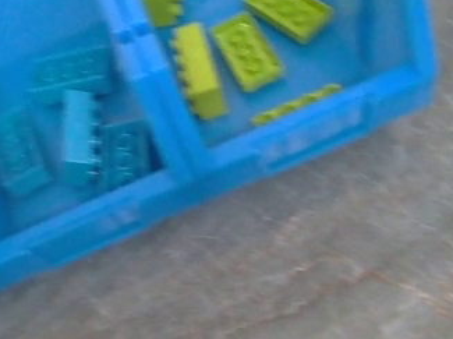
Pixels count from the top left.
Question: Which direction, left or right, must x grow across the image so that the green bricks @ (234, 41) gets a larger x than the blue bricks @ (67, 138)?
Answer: right

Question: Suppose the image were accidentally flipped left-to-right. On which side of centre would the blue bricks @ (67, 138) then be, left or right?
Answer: right

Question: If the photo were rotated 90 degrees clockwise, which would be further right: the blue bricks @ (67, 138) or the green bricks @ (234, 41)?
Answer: the green bricks

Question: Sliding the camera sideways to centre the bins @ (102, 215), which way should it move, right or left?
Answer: left

